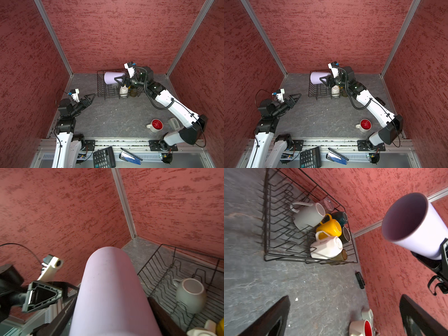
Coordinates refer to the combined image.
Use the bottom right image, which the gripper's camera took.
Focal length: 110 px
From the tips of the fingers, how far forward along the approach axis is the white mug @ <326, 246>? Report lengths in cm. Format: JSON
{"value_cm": 29.2}

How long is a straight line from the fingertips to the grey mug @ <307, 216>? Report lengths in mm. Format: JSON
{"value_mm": 354}

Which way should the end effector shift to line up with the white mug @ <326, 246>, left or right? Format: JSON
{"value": "left"}

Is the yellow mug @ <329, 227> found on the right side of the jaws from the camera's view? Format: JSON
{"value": false}

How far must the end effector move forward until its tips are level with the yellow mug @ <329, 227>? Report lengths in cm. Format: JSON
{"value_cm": 39.1}

